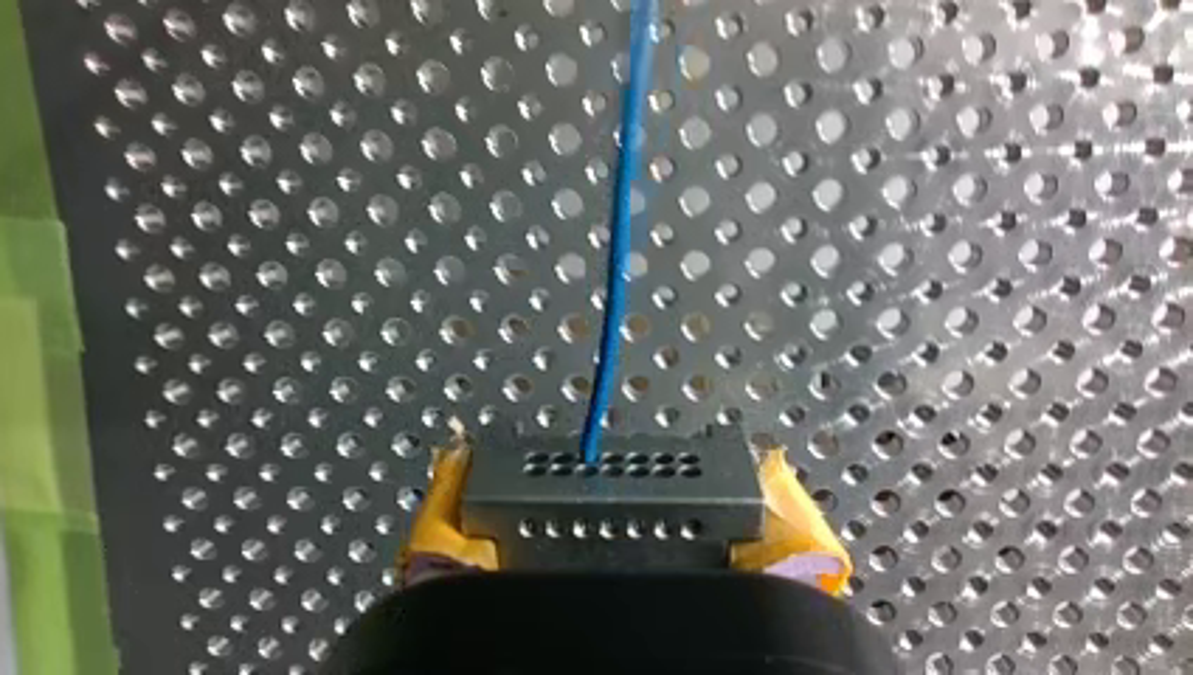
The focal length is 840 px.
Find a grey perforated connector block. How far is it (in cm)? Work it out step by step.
Location: (651, 510)
Edge pixels: (465, 502), (760, 498)
Apparent span = √((760 − 465)² + (502 − 498)²) = 295 px
Physical span ≈ 3.9 cm
Distance from the camera = focal length × physical span ÷ apparent span = 840 × 3.9 ÷ 295 = 11.1 cm
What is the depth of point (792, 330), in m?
0.268
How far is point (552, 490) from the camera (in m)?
0.114
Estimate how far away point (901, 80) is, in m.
0.247
